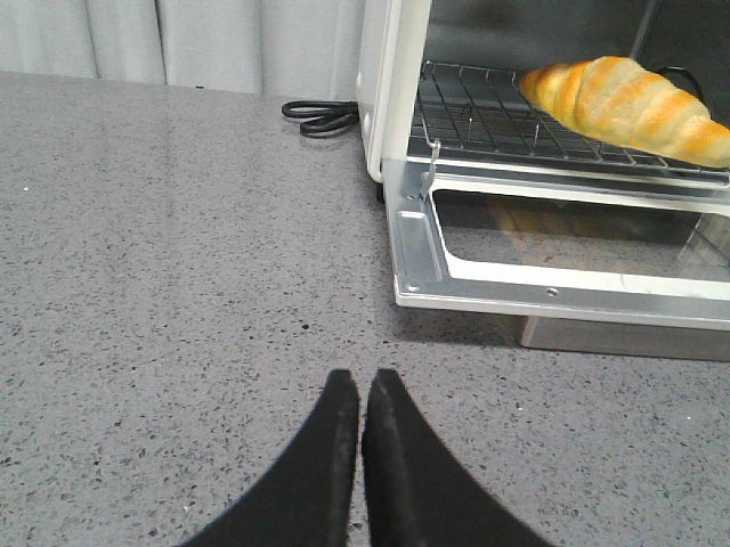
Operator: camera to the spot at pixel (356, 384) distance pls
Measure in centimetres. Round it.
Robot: 10 centimetres
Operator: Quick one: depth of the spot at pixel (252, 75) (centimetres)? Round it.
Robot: 65 centimetres
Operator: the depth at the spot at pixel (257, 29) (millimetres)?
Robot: 626 millimetres
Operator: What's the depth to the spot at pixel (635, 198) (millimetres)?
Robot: 410 millimetres
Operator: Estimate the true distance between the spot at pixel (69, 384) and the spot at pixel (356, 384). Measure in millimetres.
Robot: 208 millimetres
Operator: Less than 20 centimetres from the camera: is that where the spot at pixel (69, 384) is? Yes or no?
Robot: no
